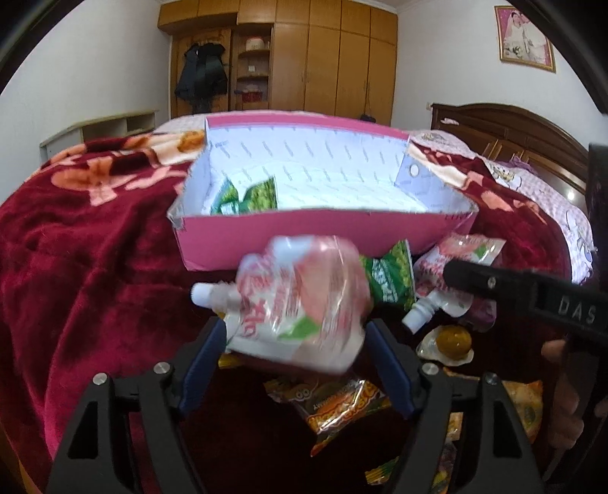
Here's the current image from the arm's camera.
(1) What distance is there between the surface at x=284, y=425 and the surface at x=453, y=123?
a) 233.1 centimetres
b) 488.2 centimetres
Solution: a) 233.1 centimetres
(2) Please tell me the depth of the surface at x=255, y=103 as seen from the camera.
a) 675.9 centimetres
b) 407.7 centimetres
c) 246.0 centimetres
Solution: c) 246.0 centimetres
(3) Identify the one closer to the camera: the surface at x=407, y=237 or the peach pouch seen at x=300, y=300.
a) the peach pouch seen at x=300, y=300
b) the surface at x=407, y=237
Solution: a) the peach pouch seen at x=300, y=300
